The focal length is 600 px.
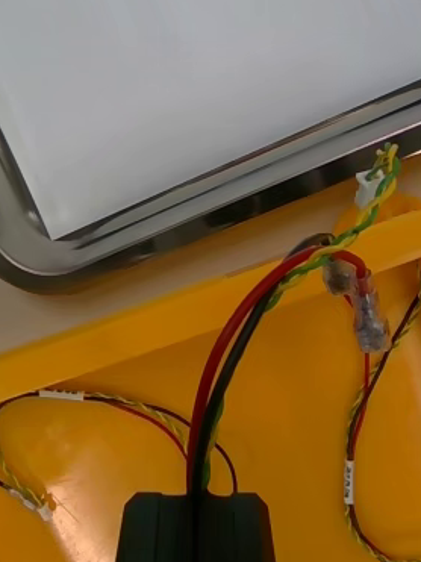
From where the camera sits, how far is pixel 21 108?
10.29 inches

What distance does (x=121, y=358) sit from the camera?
227 millimetres

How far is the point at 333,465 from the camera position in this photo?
0.306m

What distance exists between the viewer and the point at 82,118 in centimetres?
26.0

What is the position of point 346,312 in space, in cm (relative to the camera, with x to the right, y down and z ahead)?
(6.2, 1.4, 27.9)

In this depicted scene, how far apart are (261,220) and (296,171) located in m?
0.044

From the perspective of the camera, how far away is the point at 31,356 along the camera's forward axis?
9.05 inches

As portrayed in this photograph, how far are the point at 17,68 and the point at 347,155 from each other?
149mm

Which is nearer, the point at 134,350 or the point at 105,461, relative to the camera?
the point at 134,350

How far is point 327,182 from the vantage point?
0.233 meters

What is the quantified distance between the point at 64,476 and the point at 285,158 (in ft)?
0.672

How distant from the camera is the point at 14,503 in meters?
0.335

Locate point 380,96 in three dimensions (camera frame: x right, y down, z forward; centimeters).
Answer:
(7.1, -7.7, 24.4)

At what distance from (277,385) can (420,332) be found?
0.233 feet

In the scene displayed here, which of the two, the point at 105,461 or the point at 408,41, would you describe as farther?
the point at 105,461

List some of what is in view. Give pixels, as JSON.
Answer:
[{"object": "red-and-yellow cable", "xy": [226, 332]}]

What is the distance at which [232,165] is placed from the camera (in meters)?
0.258
